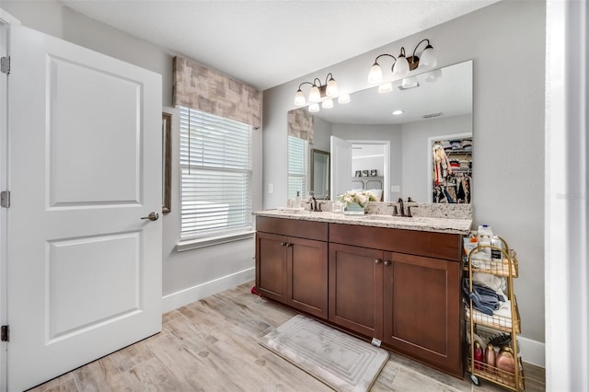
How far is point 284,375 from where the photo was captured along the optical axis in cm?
159

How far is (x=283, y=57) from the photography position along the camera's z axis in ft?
8.23

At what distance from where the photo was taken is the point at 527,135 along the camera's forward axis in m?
1.70

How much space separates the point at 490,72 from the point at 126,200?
2.78 m

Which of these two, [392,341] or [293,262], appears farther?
[293,262]

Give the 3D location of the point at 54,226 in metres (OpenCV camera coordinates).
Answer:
(-1.48, 0.19, 1.58)

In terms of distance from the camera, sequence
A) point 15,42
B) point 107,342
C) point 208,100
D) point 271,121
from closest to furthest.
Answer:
1. point 15,42
2. point 107,342
3. point 208,100
4. point 271,121

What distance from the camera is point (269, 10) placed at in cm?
187

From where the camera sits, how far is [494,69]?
5.94 feet

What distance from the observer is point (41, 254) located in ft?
5.04

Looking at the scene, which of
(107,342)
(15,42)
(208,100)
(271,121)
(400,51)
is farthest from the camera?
(271,121)

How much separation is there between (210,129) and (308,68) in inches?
48.6

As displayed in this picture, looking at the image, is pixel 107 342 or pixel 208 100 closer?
pixel 107 342

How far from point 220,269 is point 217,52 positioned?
2.23 m

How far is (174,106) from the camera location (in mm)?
2418

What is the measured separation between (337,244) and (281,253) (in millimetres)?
614

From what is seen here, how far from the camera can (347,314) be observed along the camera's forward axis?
194 cm

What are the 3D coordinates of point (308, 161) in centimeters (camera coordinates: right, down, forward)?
(16, -39, 286)

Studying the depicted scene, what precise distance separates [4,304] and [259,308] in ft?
5.58

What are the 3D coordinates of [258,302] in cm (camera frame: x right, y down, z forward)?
(-37, 107, 258)

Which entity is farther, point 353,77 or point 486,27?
point 353,77

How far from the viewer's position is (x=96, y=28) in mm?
1989

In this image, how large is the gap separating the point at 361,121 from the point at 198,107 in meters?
1.62
